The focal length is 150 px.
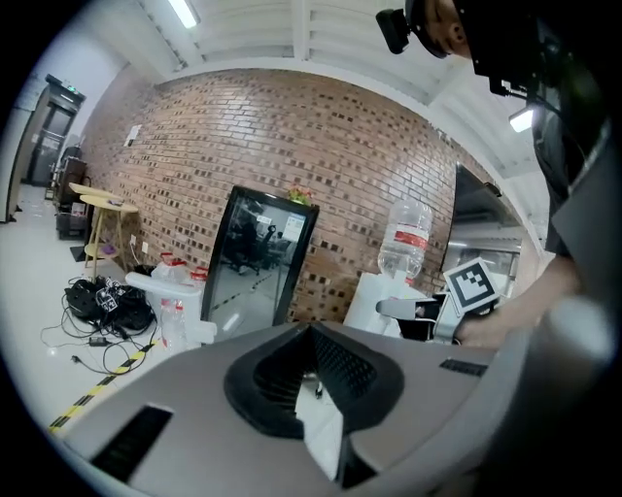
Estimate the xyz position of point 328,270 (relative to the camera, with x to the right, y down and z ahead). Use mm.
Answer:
(117, 183, 1032)

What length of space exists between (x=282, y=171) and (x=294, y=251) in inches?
27.62

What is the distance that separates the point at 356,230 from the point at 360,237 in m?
0.057

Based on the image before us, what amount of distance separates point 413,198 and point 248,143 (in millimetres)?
1394

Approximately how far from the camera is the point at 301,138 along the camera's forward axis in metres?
0.974

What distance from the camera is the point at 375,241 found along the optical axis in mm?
1039

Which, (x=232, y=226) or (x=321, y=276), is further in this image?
(x=321, y=276)

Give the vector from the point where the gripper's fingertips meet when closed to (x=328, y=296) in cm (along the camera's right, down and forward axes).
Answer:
(11.3, 33.0, 93.2)

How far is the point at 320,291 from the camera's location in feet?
3.401

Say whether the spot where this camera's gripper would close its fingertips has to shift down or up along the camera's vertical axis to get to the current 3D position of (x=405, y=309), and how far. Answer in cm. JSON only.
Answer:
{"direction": "down", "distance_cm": 4.5}

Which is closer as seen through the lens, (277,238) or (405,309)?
(405,309)

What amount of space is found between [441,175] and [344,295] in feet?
4.706

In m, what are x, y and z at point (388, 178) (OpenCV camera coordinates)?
(0.594, -0.526, 1.021)

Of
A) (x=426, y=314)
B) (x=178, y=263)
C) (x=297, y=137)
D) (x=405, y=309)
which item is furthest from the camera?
(x=297, y=137)

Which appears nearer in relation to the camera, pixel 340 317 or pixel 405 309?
pixel 405 309

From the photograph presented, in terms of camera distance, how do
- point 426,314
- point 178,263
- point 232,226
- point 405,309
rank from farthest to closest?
point 178,263, point 232,226, point 405,309, point 426,314

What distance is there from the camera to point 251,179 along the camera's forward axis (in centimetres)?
97.3

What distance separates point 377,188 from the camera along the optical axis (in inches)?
40.20

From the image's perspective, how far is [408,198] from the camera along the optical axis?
40.85 inches

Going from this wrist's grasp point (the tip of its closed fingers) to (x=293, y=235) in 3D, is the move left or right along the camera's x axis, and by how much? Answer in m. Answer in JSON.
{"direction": "left", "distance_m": 0.083}

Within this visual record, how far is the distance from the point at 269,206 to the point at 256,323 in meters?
0.519

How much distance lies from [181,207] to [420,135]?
7.327 ft

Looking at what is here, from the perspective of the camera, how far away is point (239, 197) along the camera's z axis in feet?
1.884

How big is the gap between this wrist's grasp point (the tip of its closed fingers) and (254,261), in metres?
0.535

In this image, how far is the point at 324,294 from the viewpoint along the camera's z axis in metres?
1.039

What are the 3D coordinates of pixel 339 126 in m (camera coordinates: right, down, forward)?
(0.217, -0.952, 0.982)

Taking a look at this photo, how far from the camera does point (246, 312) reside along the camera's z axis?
0.584 m
